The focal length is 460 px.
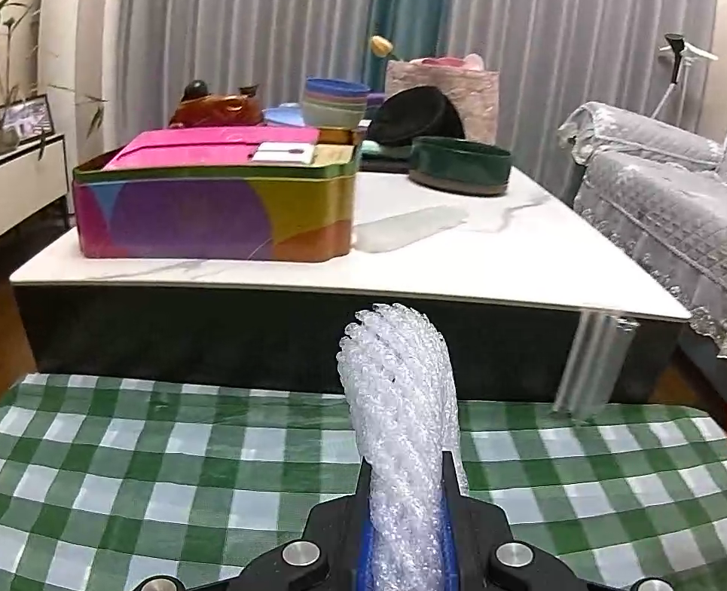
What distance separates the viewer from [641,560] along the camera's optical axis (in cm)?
22.7

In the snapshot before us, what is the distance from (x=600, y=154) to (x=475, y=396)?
4.797 ft

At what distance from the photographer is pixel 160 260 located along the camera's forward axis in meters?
0.350

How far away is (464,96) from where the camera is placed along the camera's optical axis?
785 mm

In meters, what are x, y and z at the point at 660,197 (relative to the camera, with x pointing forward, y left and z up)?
(1.085, -0.813, 0.297)

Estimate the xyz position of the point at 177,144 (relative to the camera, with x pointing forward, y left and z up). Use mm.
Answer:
(404, 179, 147)

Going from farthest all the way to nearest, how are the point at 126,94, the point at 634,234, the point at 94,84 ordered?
the point at 126,94 > the point at 94,84 > the point at 634,234

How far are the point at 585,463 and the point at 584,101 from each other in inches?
84.93

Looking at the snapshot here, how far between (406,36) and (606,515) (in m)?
1.984

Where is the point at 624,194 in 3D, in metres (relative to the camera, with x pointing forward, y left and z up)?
(1.273, -0.808, 0.342)

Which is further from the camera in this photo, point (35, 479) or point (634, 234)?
point (634, 234)

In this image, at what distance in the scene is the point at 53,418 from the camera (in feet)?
1.037

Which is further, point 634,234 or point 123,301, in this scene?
point 634,234

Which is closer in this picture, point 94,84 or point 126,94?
point 94,84

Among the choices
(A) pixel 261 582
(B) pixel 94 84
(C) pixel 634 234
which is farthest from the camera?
(B) pixel 94 84

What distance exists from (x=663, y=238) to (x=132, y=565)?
4.300 ft

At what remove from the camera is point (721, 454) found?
309mm

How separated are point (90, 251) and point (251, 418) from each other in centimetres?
20.3

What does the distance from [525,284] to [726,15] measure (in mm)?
2514

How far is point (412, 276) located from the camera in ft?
1.135

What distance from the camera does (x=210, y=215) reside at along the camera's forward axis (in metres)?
0.337

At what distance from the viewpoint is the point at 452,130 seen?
698mm

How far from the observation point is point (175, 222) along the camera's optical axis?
13.37 inches
